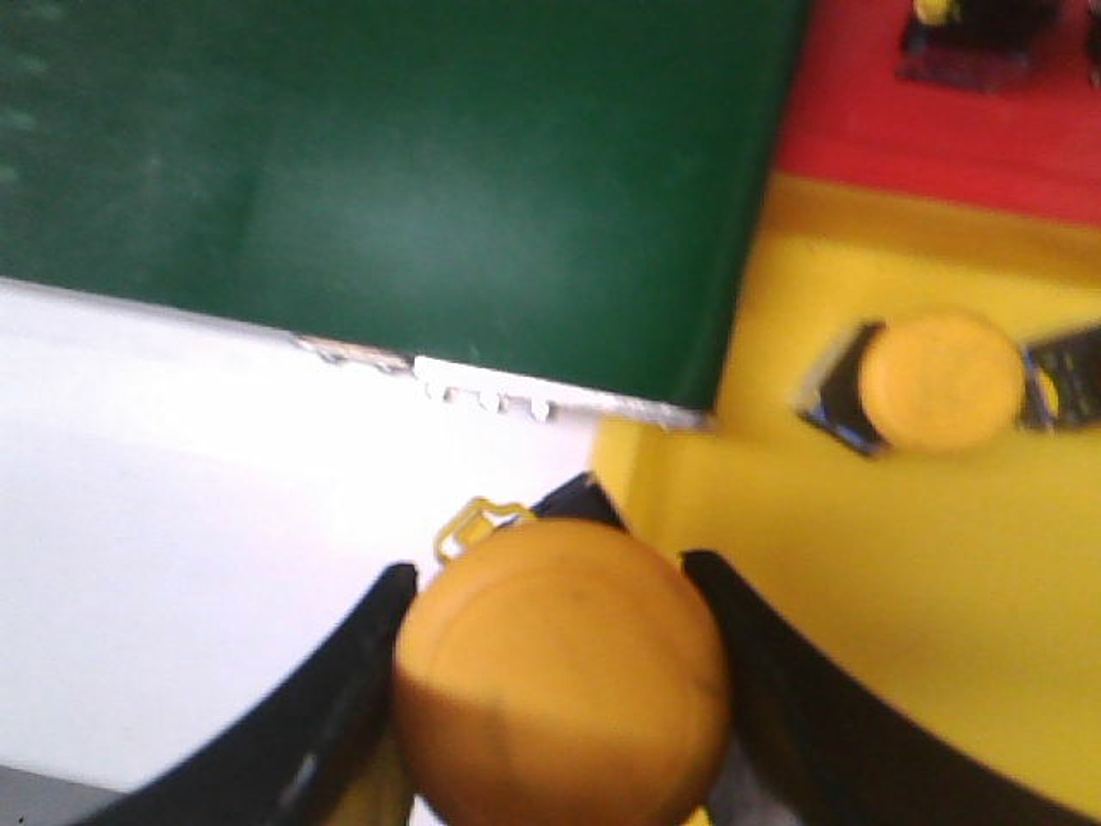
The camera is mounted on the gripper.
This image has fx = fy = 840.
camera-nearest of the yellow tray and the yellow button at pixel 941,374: the yellow button
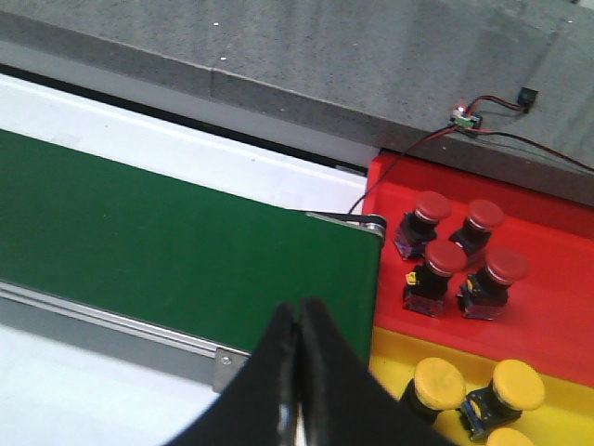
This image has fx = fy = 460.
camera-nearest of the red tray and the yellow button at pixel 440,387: the yellow button
